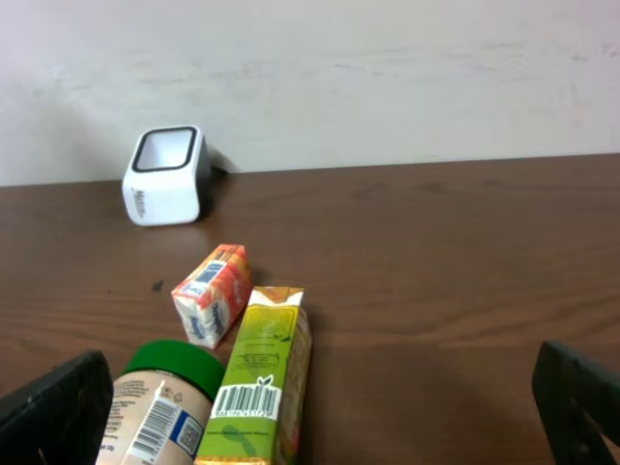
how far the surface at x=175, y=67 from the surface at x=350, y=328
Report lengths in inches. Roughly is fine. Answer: about 17 in
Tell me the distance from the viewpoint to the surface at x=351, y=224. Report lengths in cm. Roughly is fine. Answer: about 47 cm
